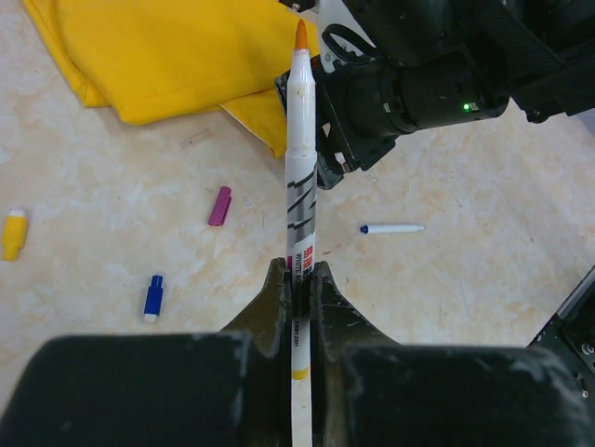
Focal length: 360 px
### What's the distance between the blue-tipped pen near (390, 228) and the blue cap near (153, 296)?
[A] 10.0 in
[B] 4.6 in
[A]

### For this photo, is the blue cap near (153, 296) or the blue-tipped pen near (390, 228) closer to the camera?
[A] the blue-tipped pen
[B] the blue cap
[B]

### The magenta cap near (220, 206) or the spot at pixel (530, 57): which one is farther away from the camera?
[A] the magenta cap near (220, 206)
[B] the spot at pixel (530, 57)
[A]

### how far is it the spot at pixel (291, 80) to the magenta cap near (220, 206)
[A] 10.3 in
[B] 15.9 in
[A]

